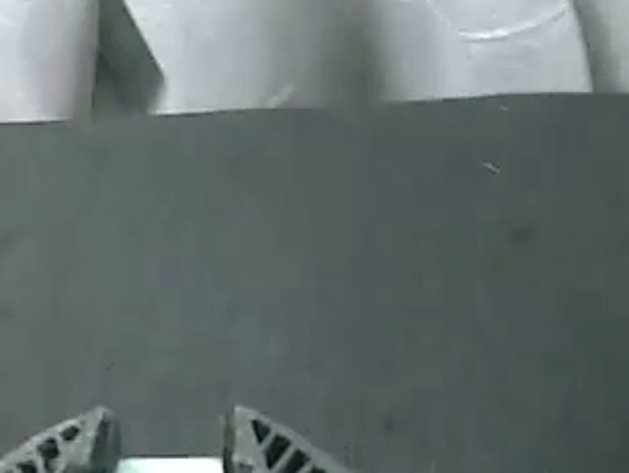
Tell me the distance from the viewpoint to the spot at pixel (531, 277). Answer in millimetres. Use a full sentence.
Seen from the camera, the spot at pixel (531, 277) lies at a depth of 386 mm.

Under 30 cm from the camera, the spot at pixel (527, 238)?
No

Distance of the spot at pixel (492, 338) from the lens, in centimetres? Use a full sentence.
The camera sees the spot at pixel (492, 338) at a depth of 37.7 cm.

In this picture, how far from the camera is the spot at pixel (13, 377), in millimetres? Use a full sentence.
Measured from the camera, the spot at pixel (13, 377) is 424 mm away.

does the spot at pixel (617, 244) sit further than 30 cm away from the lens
Yes

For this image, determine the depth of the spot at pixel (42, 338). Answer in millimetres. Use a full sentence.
From the lens, the spot at pixel (42, 338) is about 431 mm away.

